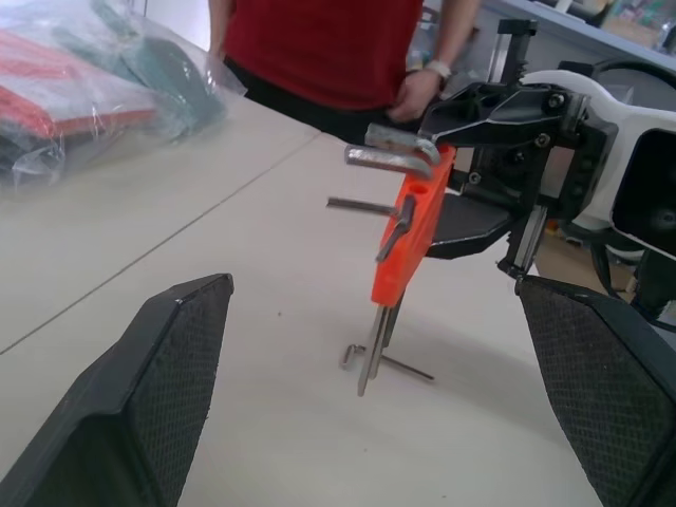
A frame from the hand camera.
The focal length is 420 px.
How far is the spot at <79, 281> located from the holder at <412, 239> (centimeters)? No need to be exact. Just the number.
24

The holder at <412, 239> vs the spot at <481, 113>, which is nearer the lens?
holder at <412, 239>

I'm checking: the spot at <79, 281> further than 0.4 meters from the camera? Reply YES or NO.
NO

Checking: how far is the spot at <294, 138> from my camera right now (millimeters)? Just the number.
695

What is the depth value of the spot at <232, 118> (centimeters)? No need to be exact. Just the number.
64

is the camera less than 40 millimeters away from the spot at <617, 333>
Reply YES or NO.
NO

